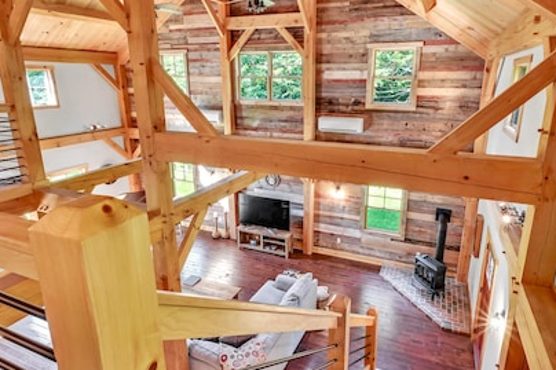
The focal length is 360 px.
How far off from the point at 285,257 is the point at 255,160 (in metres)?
5.20

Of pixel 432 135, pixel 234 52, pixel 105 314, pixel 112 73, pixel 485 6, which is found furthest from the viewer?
pixel 112 73

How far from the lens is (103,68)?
8.51 m

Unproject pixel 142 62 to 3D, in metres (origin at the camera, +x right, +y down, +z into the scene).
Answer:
(-0.94, -0.87, 2.56)

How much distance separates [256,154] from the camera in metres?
2.43

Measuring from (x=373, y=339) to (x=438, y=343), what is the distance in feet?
4.92

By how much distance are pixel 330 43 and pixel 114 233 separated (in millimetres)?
6481

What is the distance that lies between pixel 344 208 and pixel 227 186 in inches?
145

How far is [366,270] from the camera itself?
681 cm

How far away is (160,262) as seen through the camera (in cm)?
305

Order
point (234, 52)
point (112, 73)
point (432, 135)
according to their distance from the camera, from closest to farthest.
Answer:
point (432, 135)
point (234, 52)
point (112, 73)

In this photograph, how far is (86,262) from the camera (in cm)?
43

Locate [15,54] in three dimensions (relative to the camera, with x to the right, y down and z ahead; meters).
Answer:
(-2.11, -1.07, 3.02)

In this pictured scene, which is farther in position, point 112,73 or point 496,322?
point 112,73

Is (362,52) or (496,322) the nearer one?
(496,322)

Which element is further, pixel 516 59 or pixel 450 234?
pixel 450 234

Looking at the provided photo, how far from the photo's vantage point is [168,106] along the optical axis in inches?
327

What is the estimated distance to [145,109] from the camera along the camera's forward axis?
2.69 m

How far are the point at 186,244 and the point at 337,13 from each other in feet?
16.0

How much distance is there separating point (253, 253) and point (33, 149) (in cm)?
497

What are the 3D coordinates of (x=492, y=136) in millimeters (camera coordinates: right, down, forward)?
(3040, -690, 4875)

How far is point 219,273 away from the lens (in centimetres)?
701

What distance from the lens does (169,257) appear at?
3.05 m
